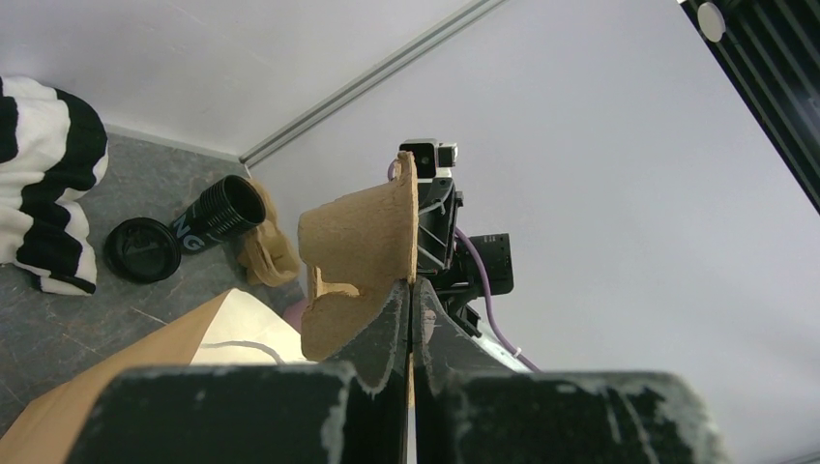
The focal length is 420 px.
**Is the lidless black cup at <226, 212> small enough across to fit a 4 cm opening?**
no

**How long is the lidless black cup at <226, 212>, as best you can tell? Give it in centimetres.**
It's about 13.8 cm long.

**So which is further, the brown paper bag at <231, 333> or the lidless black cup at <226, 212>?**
Farther: the lidless black cup

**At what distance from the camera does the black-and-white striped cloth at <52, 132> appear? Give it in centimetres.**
About 48.7 cm from the camera.

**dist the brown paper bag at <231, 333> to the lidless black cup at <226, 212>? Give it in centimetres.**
About 34.3 cm.

